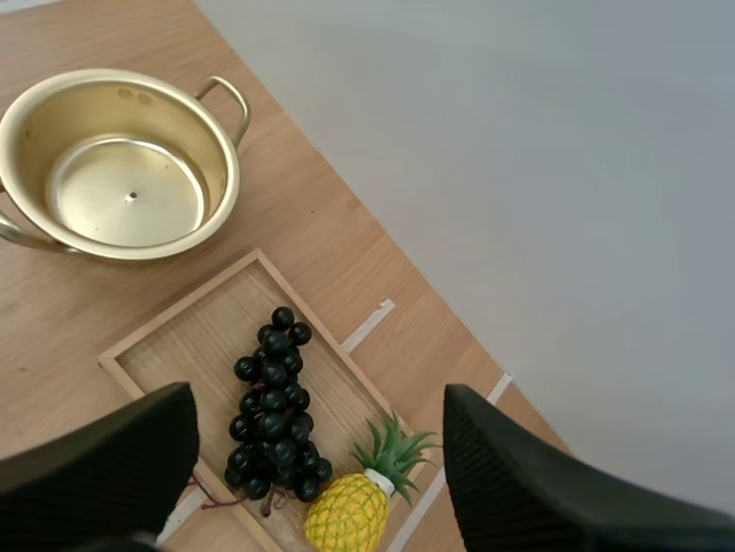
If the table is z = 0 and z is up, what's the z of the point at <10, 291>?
0.0 cm
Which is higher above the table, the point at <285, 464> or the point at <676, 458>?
the point at <676, 458>
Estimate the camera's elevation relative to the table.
41.2 cm
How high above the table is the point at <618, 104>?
27.6 cm
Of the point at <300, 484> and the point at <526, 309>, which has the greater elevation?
the point at <526, 309>
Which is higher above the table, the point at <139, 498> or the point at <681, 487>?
the point at <139, 498>
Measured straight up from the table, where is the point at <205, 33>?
0.0 cm
